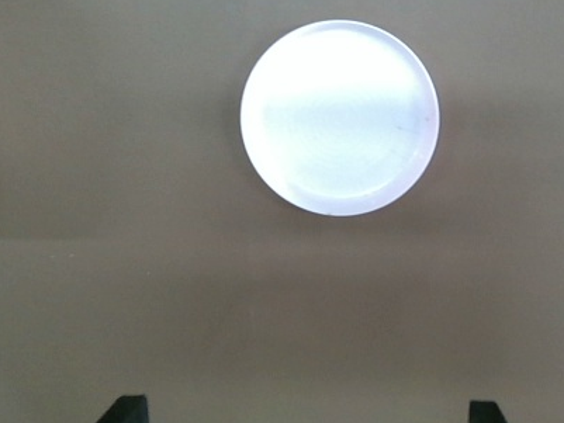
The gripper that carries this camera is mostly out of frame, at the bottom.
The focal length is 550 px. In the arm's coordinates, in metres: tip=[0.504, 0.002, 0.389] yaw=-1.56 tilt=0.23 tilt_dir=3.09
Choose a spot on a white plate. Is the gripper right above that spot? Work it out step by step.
White plate: at (338, 110)
Spot straight below the gripper: (339, 140)
Offset right in the image: about -0.001 m
Offset up in the image: about 0.029 m
Image right, in the arm's axes = (cos(yaw), sin(yaw)) = (cos(-1.56), sin(-1.56)) = (0.011, -1.000)
Image up, in the arm's axes = (-sin(yaw), cos(yaw)) = (1.000, 0.011)
Move = offset right * image right + offset up * image up = -0.001 * (0.011, -1.000) + 0.029 * (1.000, 0.011) = (0.029, 0.001) m
New position = tip + move = (0.504, 0.002) + (0.029, 0.001) = (0.533, 0.003) m
Length of the move = sqrt(0.029^2 + 0.001^2) = 0.029 m
Lined up (within 0.02 m)? 0.029 >= 0.02, so no
